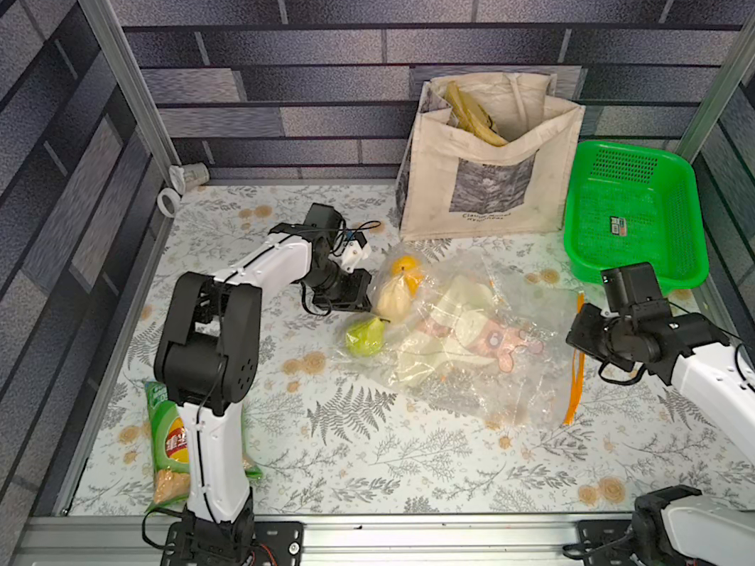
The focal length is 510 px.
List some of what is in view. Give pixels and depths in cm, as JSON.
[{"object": "beige Monet tote bag", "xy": [451, 182], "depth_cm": 99.5}, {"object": "banana in tote bag", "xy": [471, 115], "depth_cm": 96.5}, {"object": "white tape roll", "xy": [182, 177], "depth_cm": 117.2}]
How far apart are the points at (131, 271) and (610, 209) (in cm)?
105.9
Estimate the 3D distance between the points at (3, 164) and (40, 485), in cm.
49.5
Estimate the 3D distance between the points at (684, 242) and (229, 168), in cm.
102.9
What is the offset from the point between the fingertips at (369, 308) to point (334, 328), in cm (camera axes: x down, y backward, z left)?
4.2, -2.1, 6.8
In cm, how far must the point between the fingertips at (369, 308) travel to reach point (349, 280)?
10.7
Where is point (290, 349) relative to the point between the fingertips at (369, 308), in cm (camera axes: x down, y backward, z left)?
7.5, 0.6, 14.7
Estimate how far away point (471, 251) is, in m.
1.113
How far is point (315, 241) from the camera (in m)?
0.751
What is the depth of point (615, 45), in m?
1.015
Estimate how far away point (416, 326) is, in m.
0.950
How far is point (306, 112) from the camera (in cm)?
113.1
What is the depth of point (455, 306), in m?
0.925
